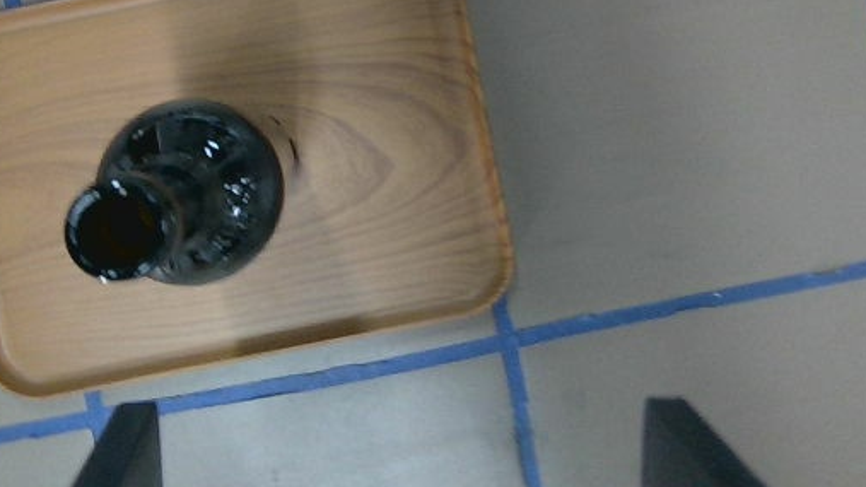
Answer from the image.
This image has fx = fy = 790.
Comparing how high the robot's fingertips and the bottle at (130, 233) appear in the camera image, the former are lower.
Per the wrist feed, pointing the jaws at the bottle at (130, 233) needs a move up.
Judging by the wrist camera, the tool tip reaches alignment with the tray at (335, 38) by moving up.
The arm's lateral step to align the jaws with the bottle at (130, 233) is 7.3 cm to the left.
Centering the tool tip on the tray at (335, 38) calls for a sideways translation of 1.2 cm to the left.
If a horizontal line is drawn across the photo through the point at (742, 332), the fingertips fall below it.
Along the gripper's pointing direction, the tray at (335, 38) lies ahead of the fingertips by 30.2 cm.
